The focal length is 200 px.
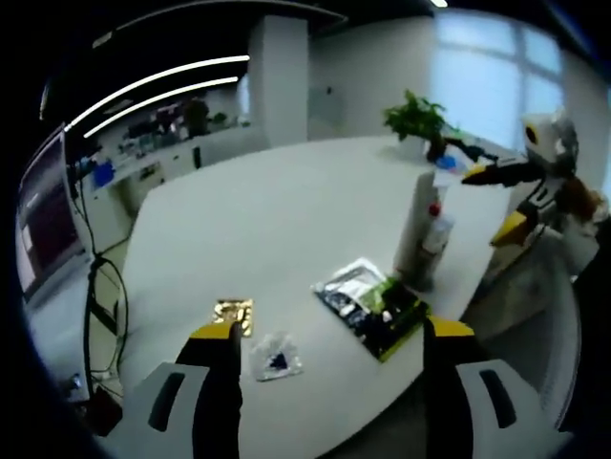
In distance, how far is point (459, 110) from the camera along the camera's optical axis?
1.548 meters

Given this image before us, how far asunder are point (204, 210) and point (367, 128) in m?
2.706

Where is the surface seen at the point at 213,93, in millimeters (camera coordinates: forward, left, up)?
(3725, 2900, 3715)

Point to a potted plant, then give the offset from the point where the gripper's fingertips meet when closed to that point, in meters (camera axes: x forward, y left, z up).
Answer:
[417,120], offset (0.726, -0.487, 0.644)

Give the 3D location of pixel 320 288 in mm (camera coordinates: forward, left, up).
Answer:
(309, 6, -82)

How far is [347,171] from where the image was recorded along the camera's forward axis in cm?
74.0

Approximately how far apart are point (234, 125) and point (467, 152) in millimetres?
4038

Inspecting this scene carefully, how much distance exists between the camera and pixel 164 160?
60.95 inches

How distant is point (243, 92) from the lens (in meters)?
3.591

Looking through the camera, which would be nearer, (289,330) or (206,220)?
(289,330)

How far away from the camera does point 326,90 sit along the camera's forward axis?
2674 mm

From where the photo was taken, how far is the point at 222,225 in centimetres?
45.6

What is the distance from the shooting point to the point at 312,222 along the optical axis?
46.1 cm

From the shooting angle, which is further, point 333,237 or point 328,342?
point 333,237

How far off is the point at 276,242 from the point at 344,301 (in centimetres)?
19.1

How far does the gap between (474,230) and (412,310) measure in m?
0.336

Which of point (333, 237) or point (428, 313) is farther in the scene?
point (333, 237)

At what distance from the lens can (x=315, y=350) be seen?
229 mm
